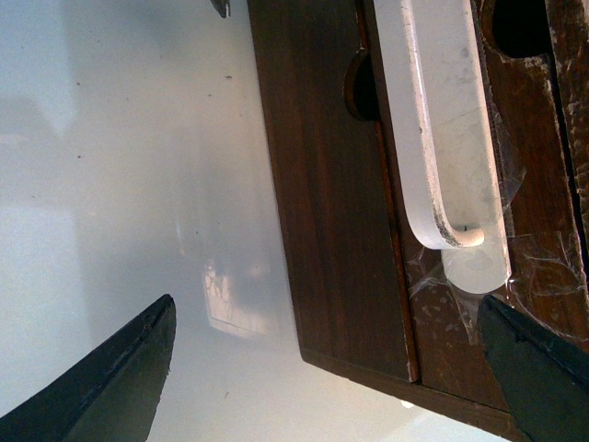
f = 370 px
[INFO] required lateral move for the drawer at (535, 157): right
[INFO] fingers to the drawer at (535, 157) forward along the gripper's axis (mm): 54
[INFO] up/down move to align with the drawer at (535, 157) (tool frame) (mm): up by 24
